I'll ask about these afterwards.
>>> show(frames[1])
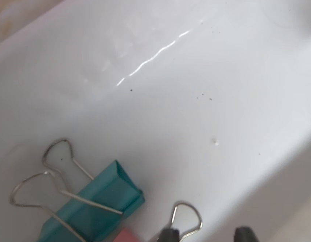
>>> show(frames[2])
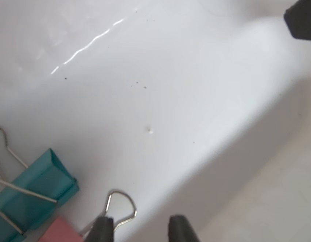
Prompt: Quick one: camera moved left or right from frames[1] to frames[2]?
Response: right

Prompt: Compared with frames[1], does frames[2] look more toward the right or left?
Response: right

